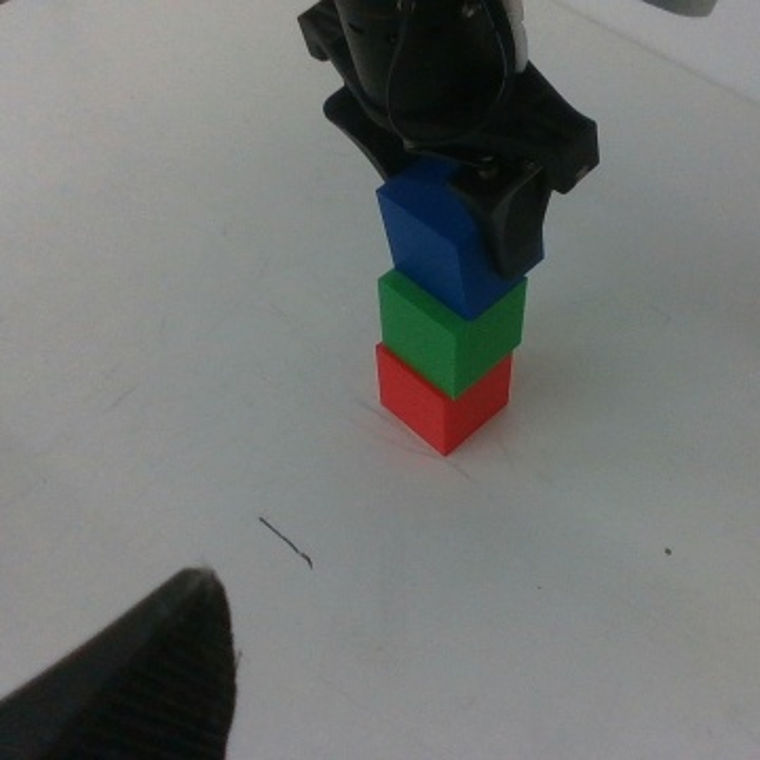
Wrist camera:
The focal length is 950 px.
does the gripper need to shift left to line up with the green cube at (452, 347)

yes

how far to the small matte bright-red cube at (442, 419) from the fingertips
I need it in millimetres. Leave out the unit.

366

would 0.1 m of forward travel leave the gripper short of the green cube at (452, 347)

yes

